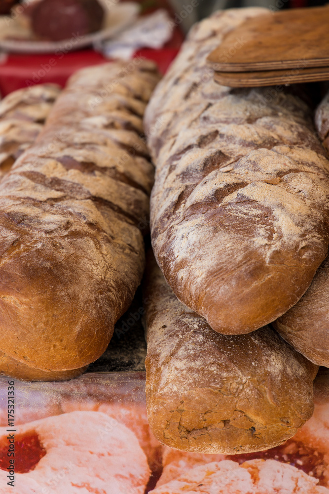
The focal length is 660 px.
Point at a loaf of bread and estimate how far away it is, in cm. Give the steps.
Pixel: (218, 381)
Opposite edges: (146, 324), (295, 431)
Apparent span = sqrt((295 - 146)^2 + (431 - 324)^2) = 183 px
Real span: about 18.0 cm
Distance = focal length * real span / apparent span = 660 * 18.0 / 183 = 64.9 cm
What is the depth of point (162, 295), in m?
0.728
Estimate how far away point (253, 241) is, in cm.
62.2
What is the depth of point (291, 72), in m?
0.710
